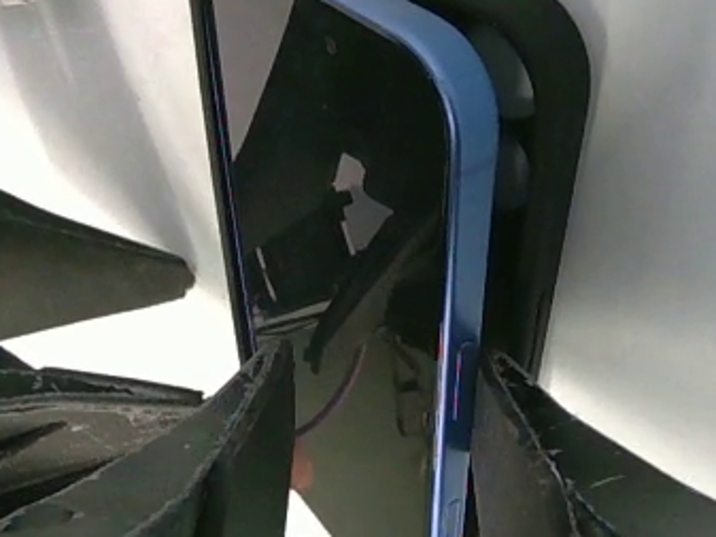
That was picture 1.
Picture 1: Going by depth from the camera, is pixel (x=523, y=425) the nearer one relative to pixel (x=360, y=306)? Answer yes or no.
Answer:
yes
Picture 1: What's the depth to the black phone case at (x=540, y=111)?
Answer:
The black phone case at (x=540, y=111) sits about 11.4 centimeters away.
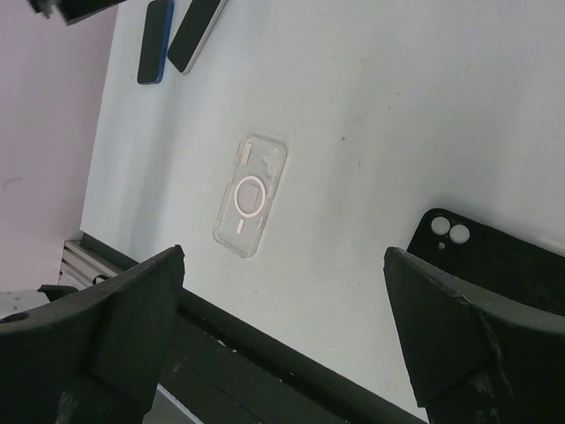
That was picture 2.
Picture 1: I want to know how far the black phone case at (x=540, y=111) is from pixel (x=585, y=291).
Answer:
~3.6 centimeters
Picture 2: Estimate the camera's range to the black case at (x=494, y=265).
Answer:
About 28.5 centimeters.
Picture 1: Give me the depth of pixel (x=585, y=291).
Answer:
About 13.6 centimeters.
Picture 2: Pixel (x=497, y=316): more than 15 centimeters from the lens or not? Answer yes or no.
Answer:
no
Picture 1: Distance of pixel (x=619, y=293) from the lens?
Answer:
It's roughly 13.1 centimeters from the lens.
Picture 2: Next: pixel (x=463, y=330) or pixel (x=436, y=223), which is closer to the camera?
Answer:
That would be pixel (x=463, y=330).
